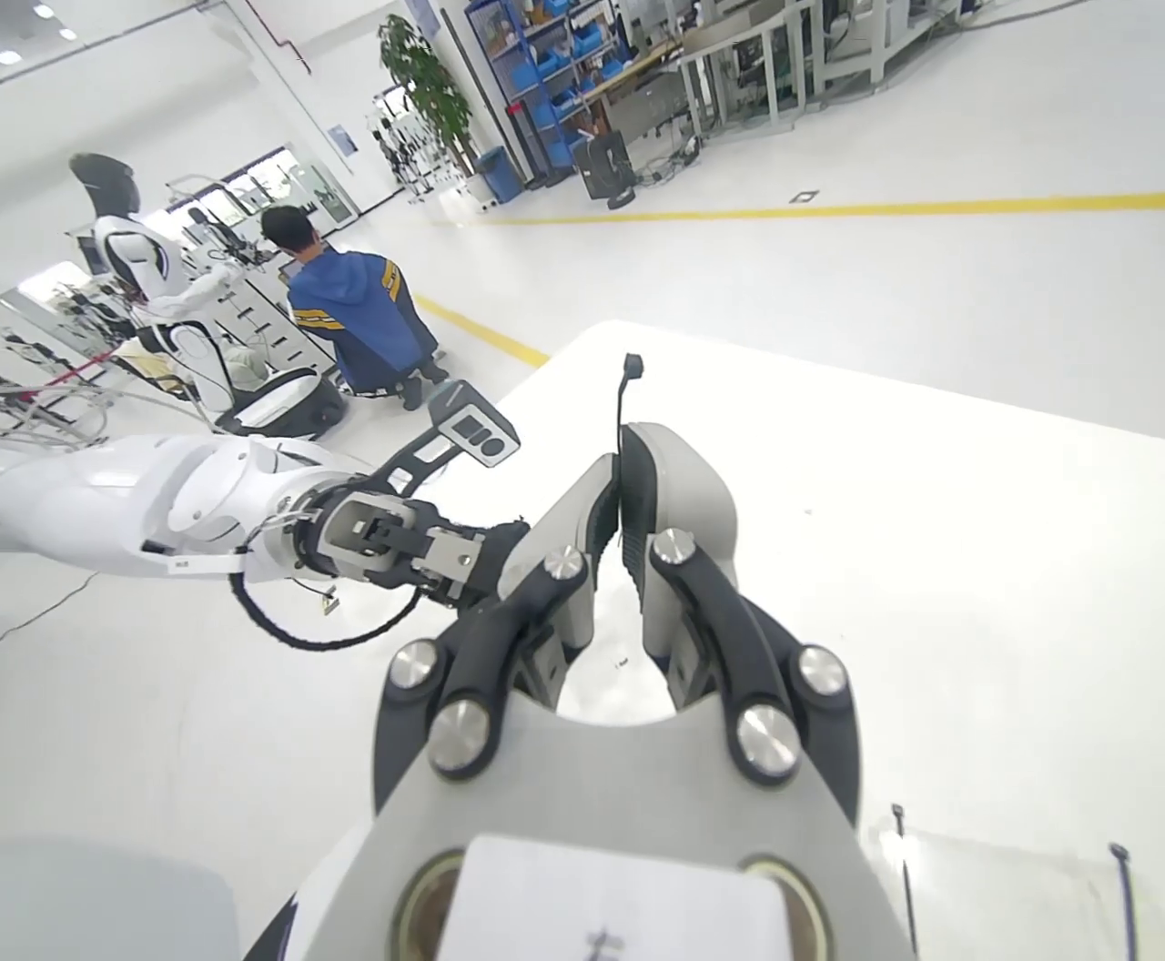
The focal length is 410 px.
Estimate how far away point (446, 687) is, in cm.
6.5
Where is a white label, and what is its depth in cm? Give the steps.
Pixel: (528, 899)
Edges: (454, 898), (782, 898)
Size in pixels = 782 − 454 = 328 px
Physical size ≈ 3.6 cm
Depth = focal length × physical size ÷ size in pixels = 410 × 3.6 ÷ 328 = 4.5 cm
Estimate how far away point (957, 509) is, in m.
0.32
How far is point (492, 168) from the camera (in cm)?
460.4
